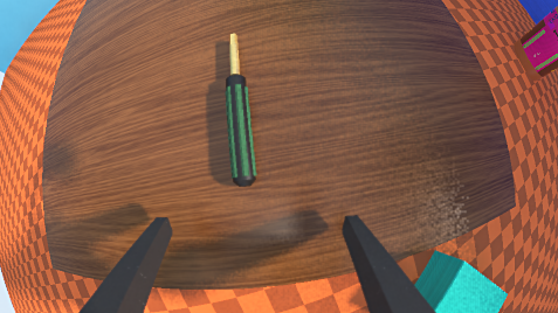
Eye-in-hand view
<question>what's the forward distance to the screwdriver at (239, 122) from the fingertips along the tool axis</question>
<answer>3.3 cm ahead.</answer>
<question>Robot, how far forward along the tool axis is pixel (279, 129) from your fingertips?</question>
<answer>4.2 cm more.</answer>
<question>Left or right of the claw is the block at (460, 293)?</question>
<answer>Right for the block at (460, 293).</answer>
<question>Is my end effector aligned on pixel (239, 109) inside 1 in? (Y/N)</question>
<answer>N</answer>
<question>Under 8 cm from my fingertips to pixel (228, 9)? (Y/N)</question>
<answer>N</answer>
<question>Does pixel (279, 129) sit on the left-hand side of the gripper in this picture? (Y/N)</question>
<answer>N</answer>
